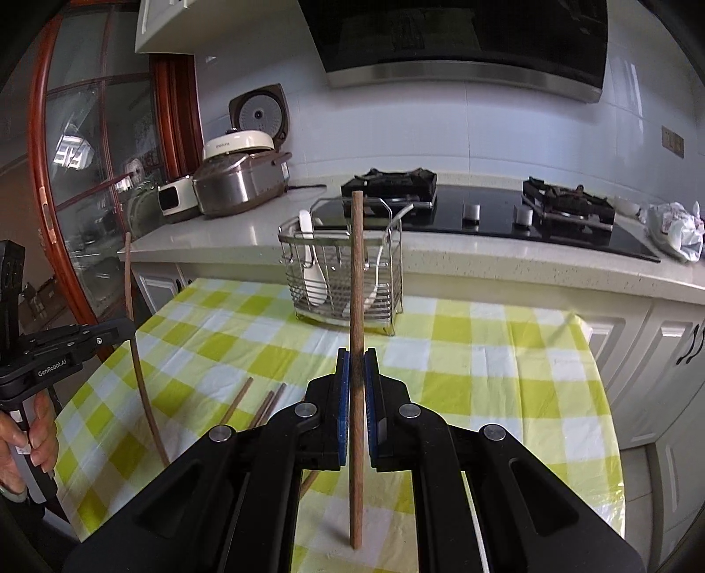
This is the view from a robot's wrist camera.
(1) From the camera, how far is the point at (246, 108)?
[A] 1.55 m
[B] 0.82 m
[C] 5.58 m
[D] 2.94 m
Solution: [B]
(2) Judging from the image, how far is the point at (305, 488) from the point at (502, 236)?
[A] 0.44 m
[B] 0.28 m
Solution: [A]
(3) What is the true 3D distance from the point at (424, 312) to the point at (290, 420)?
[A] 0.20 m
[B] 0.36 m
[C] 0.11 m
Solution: [B]
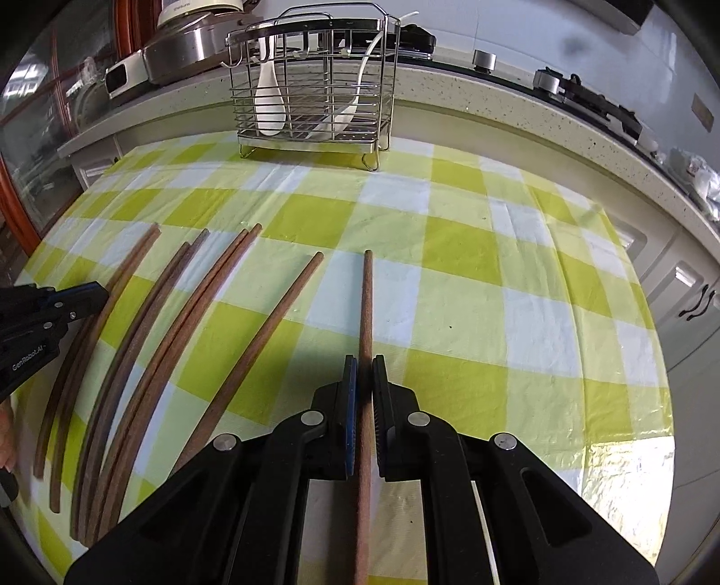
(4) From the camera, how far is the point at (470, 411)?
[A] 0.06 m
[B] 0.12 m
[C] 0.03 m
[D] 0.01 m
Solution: [B]
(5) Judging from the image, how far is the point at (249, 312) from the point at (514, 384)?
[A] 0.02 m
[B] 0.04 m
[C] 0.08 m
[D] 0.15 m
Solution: [D]
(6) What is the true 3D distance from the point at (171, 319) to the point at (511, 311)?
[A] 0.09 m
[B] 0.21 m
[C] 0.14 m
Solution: [B]
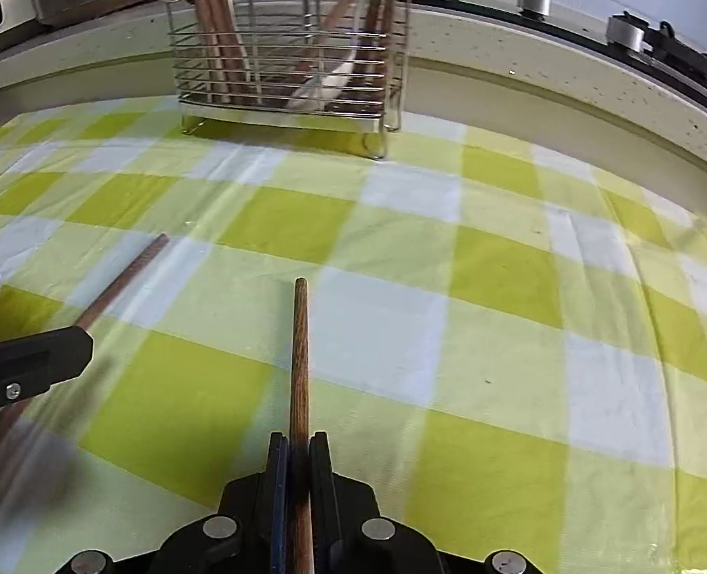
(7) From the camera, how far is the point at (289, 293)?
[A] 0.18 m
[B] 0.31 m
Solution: [A]
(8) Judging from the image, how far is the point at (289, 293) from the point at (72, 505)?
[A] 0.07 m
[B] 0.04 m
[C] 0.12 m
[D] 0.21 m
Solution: [C]
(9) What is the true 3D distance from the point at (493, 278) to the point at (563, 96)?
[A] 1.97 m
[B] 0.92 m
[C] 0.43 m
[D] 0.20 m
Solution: [D]
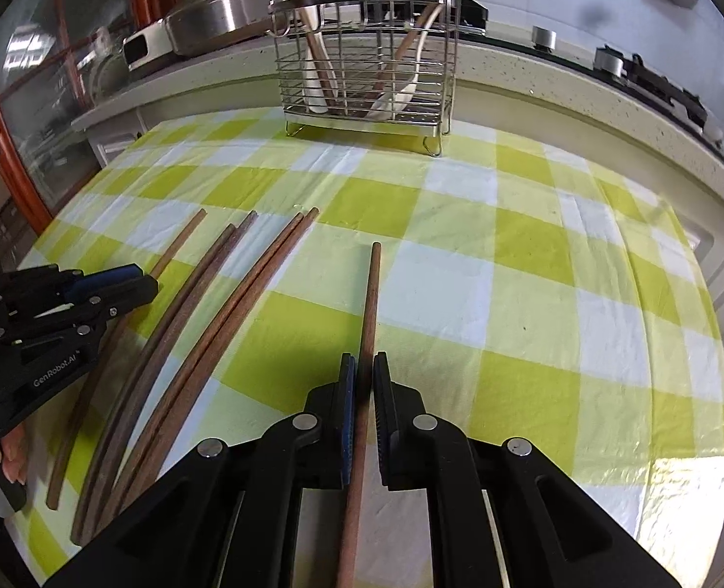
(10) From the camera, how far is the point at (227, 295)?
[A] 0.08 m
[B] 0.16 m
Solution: [B]
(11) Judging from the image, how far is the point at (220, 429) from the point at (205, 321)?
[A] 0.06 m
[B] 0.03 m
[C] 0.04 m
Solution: [A]
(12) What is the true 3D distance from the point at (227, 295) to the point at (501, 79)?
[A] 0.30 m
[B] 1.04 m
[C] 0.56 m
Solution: [A]
